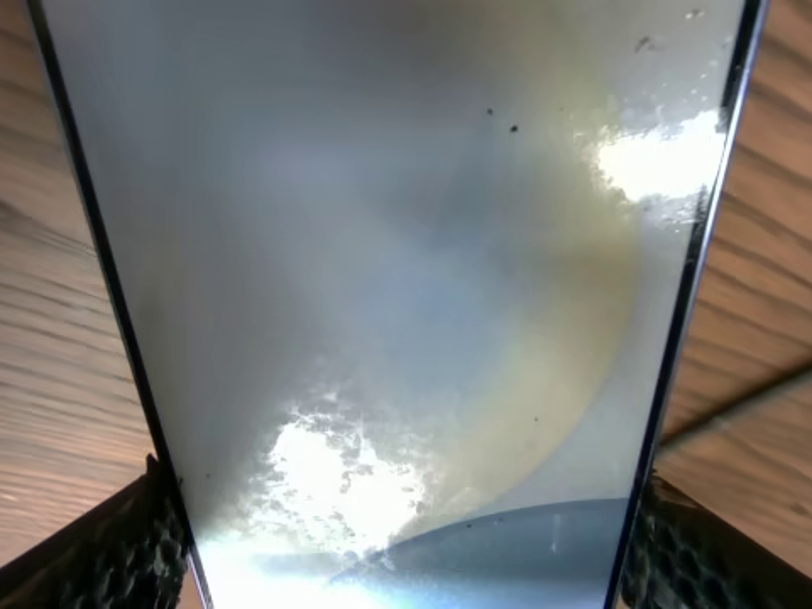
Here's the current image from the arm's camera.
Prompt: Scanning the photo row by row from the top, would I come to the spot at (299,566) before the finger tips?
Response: No.

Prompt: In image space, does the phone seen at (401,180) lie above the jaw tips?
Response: Yes.

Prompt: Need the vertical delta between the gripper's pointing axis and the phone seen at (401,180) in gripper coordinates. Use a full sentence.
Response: The up/down offset of the phone seen at (401,180) from the tool axis, in the gripper's frame, is 56 mm up.

